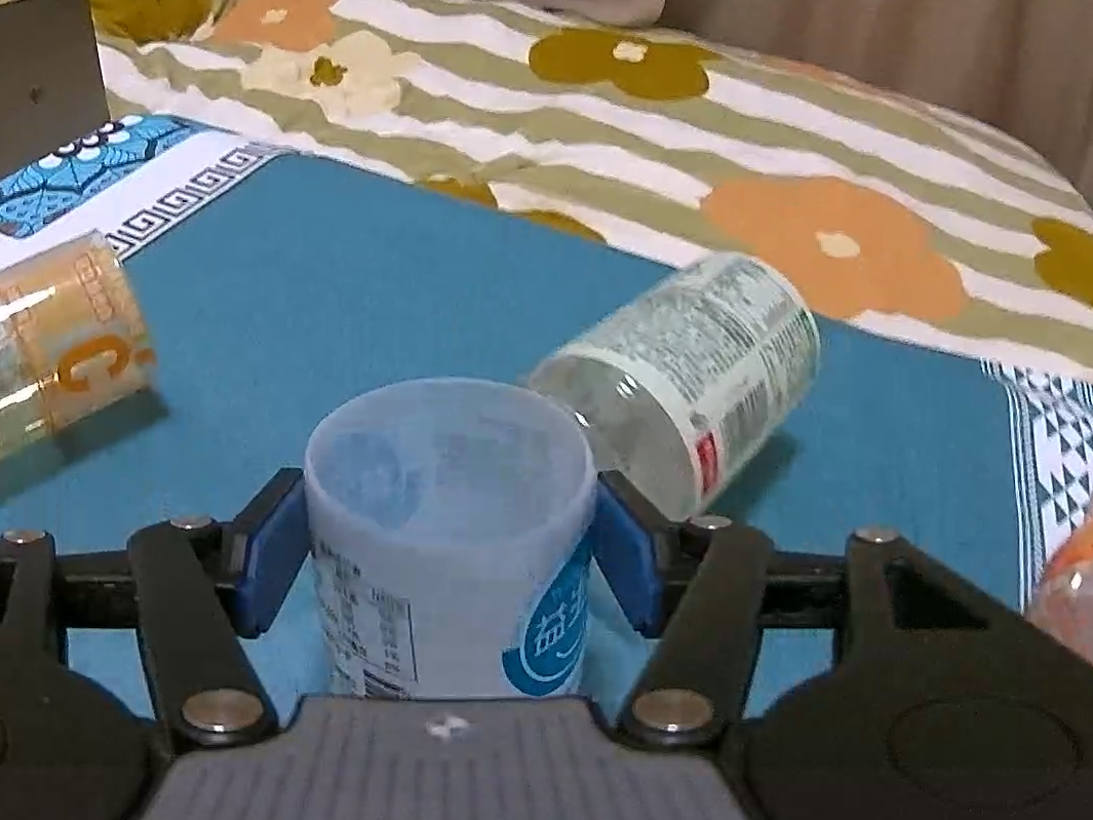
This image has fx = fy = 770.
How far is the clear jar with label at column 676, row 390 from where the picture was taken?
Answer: 186 mm
